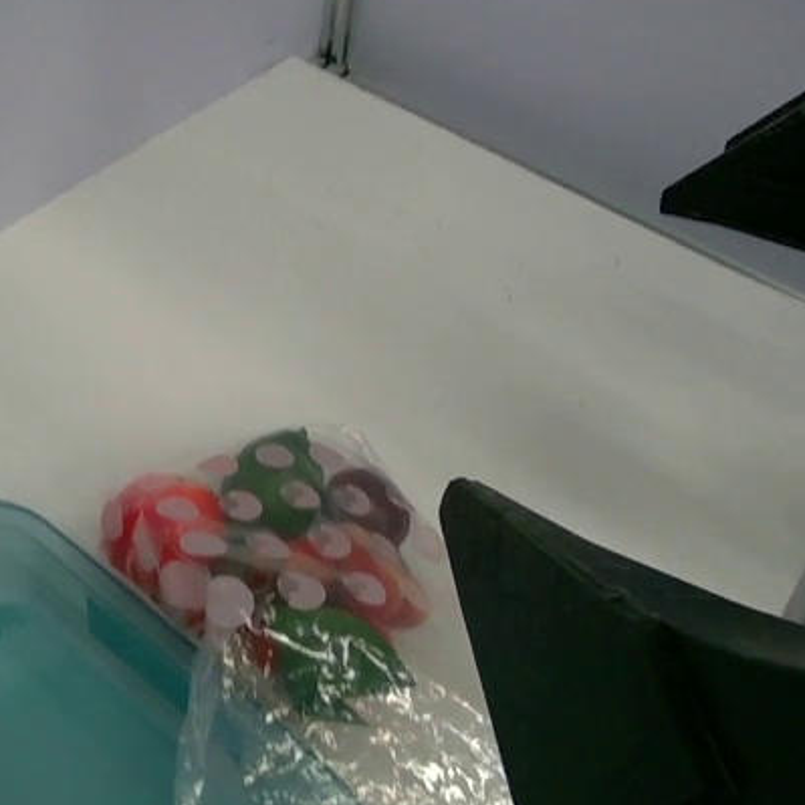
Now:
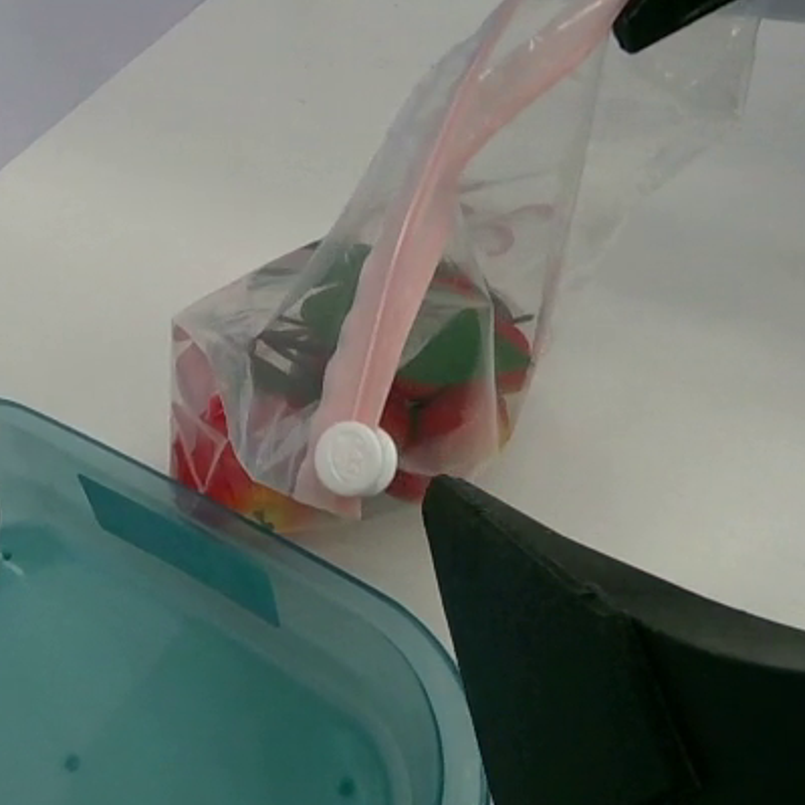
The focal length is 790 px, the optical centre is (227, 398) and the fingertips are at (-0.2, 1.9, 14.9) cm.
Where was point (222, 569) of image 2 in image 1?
[191, 701]
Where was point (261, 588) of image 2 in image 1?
[226, 731]
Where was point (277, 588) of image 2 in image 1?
[241, 738]
